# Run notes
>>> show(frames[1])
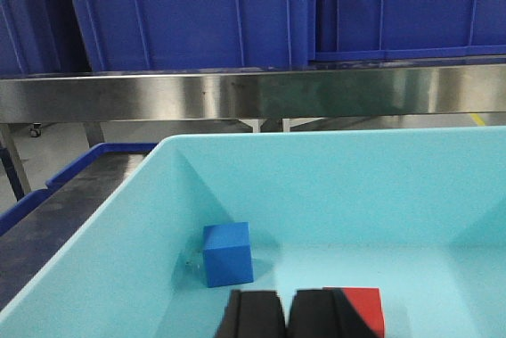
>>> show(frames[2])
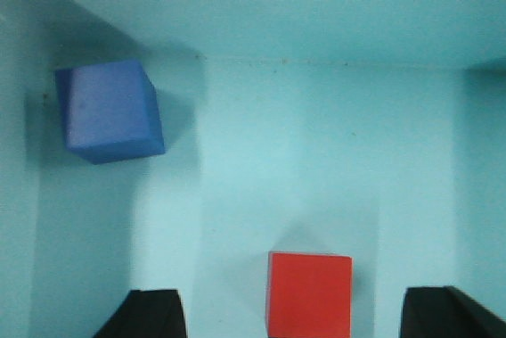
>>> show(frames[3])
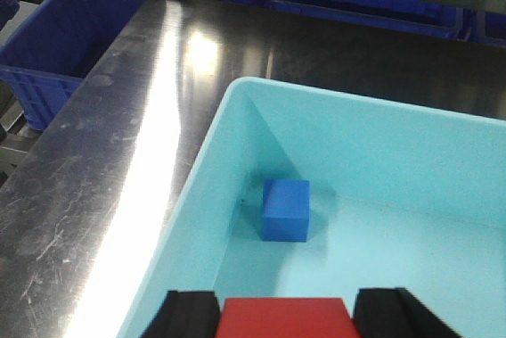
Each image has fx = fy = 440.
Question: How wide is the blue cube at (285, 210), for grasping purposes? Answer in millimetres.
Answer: About 36mm.

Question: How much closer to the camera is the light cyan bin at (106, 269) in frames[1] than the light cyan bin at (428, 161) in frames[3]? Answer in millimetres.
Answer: 85mm.

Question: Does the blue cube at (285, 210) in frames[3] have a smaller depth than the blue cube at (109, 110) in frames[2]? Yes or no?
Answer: No.

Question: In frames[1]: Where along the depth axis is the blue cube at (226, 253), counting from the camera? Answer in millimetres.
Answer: About 317mm.

